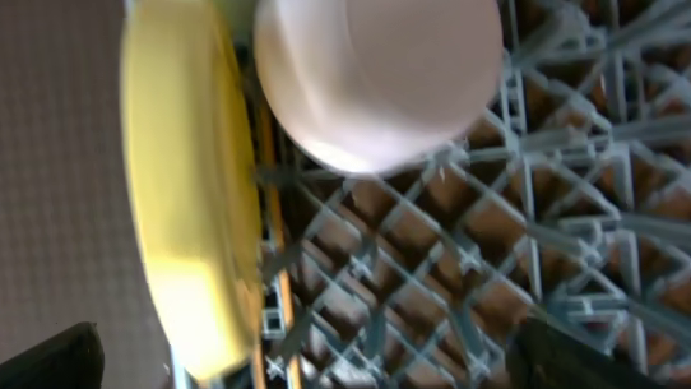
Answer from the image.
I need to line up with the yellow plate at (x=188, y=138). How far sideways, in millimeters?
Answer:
36 mm to the left
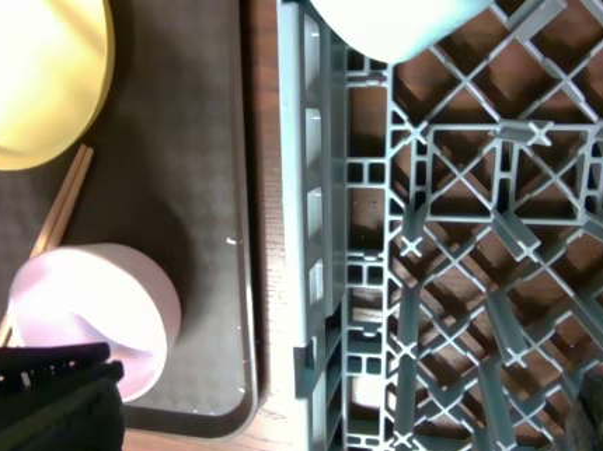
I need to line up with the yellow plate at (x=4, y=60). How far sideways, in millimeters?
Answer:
238 mm to the left
